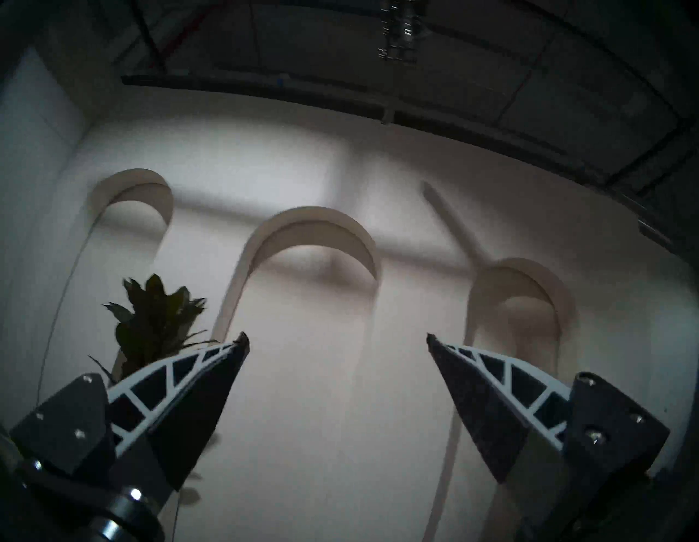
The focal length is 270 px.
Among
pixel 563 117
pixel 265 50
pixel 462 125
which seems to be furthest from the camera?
pixel 265 50

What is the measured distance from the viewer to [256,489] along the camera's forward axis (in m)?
1.250

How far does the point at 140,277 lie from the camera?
5.122ft

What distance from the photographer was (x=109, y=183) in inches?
62.94

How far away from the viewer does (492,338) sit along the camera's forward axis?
157.9 centimetres

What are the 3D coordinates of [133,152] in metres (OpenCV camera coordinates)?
(-1.486, -0.827, 1.636)

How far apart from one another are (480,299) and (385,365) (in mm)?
803

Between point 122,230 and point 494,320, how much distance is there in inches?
101.09

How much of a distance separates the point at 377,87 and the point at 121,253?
10.632ft

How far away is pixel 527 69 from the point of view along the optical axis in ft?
7.055

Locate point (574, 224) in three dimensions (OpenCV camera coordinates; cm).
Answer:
(165.4, -31.9, 167.4)

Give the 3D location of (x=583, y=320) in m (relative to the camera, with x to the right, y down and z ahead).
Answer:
(1.517, 0.323, 1.451)

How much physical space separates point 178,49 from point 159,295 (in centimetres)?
360.7

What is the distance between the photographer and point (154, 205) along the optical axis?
1.725m

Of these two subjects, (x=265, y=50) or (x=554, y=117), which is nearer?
(x=554, y=117)

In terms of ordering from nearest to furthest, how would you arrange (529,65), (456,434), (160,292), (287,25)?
1. (160,292)
2. (456,434)
3. (529,65)
4. (287,25)

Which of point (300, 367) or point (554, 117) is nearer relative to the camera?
point (300, 367)

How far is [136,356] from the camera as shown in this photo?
1.059m

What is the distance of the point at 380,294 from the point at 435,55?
2.632 meters

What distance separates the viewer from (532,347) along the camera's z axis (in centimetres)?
157.2

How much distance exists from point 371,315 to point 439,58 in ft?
8.970

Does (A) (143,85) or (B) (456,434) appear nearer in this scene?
(B) (456,434)

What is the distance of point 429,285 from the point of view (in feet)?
4.797
